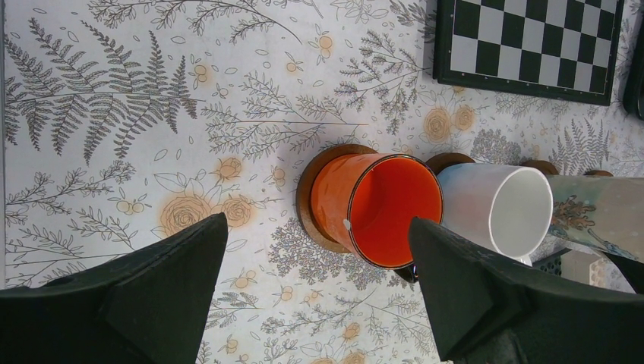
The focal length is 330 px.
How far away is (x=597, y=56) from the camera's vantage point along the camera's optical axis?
438mm

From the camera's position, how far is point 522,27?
375 millimetres

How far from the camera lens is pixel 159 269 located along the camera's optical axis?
0.287ft

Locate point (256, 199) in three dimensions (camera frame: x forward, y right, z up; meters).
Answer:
(0.297, -0.061, -0.013)

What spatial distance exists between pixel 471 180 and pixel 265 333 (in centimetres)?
25.0

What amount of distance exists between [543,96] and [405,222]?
0.27m

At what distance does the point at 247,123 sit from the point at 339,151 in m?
0.09

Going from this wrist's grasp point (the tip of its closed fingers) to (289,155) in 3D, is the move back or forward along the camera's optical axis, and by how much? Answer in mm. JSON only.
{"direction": "forward", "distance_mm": 155}

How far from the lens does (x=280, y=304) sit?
1.049ft

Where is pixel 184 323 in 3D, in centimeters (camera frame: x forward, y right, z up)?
(10.4, -4.5, -4.4)

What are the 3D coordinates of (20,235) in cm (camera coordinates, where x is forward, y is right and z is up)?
(23.2, -21.8, -3.6)

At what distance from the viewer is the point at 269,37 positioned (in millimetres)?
284

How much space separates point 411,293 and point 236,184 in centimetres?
24.2

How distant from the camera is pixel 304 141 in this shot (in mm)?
308

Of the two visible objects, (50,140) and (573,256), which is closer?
(50,140)

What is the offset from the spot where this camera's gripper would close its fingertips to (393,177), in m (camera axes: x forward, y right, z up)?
(0.150, 0.066, 0.026)

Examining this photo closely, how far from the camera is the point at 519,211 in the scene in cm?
33.9

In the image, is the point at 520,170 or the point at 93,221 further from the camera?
the point at 520,170

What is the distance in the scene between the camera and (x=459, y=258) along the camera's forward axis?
9.9 centimetres

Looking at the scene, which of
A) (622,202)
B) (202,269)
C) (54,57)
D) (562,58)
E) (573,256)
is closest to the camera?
(202,269)

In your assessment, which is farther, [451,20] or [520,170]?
[451,20]

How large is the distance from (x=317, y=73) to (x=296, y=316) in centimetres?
24.0

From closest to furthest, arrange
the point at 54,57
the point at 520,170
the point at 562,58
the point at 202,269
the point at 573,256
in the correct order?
1. the point at 202,269
2. the point at 54,57
3. the point at 520,170
4. the point at 562,58
5. the point at 573,256

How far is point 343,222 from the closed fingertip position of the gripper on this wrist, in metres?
0.09

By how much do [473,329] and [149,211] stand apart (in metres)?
0.25

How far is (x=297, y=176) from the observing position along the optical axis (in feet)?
1.02

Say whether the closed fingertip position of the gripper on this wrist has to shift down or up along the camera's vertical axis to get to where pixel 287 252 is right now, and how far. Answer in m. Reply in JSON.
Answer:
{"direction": "down", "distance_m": 0.047}
